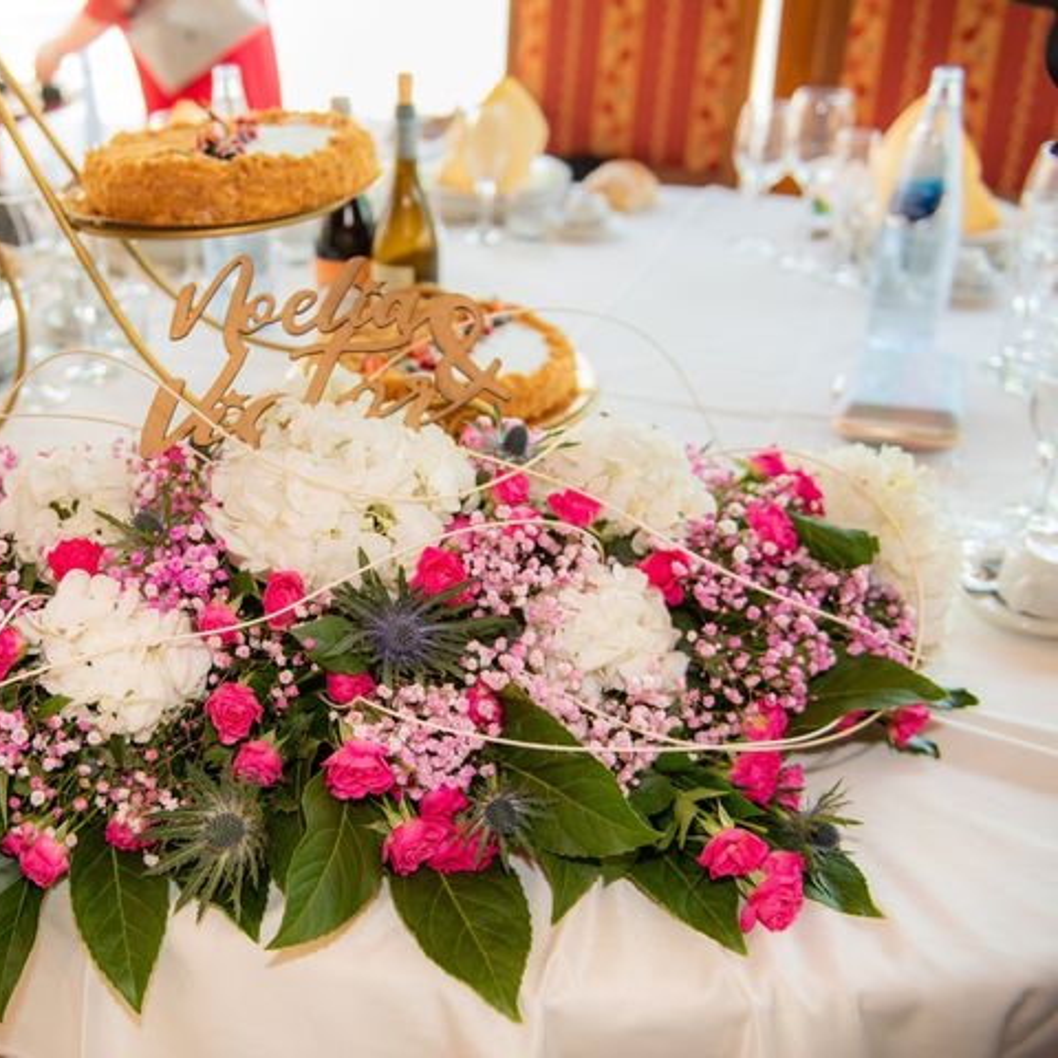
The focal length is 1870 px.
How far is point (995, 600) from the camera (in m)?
1.40
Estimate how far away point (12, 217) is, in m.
1.70
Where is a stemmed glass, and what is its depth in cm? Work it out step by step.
Position in the image: (29, 265)
Edges: (9, 188), (62, 402)
Apparent size = √((62 - 9)² + (402 - 188)²) = 220 px
Actual size ≈ 20.7 cm
Distance = focal length · actual size / apparent size = 1870 · 20.7 / 220 = 175.9 cm
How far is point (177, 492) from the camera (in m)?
1.25
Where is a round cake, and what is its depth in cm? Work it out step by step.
Position in the image: (228, 170)
Edges: (82, 186), (375, 153)
Apparent size = √((375 - 82)² + (186 - 153)²) = 295 px
Actual size ≈ 23.7 cm
Distance = focal length · actual size / apparent size = 1870 · 23.7 / 295 = 150.2 cm
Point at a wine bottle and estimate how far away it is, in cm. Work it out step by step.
Position in the image: (406, 210)
Edges: (406, 73), (406, 285)
Apparent size = 285 - 73 = 212 px
Actual size ≈ 21.0 cm
Distance = focal length · actual size / apparent size = 1870 · 21.0 / 212 = 185.2 cm
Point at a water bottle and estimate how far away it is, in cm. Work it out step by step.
Position in the image: (915, 292)
Edges: (893, 441), (946, 67)
Apparent size = √((946 - 893)² + (441 - 67)²) = 378 px
Actual size ≈ 32.6 cm
Distance = focal length · actual size / apparent size = 1870 · 32.6 / 378 = 161.3 cm
